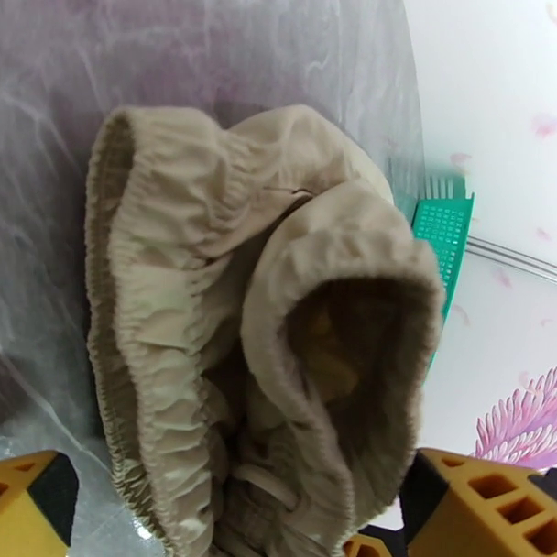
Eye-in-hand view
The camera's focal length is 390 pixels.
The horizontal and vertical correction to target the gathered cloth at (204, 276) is 0.010 m left and 0.045 m up.
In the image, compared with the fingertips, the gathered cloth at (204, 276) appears higher.
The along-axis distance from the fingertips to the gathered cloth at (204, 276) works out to 0.023 m.
